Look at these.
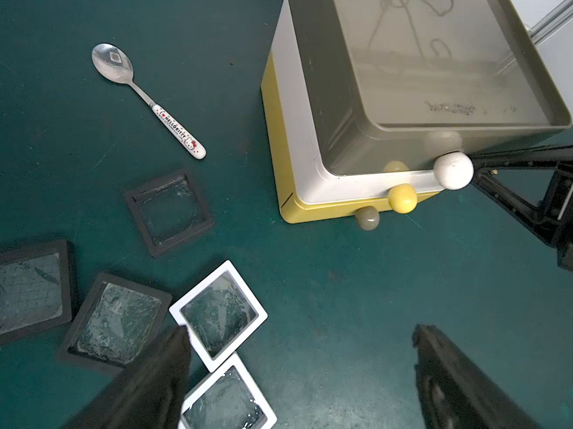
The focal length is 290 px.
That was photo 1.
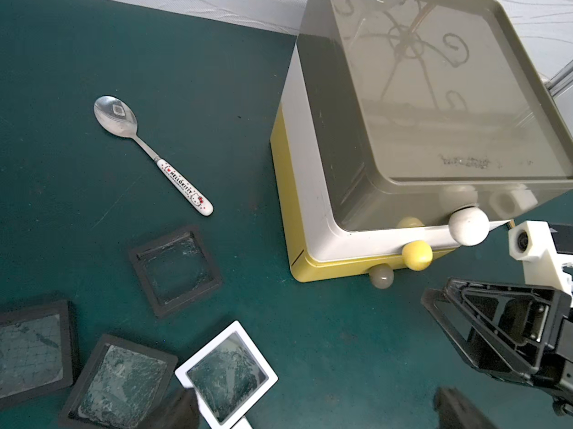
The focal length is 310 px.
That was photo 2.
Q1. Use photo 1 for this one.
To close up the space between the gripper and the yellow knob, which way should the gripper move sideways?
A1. right

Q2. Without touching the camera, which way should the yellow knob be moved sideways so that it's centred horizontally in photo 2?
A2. left

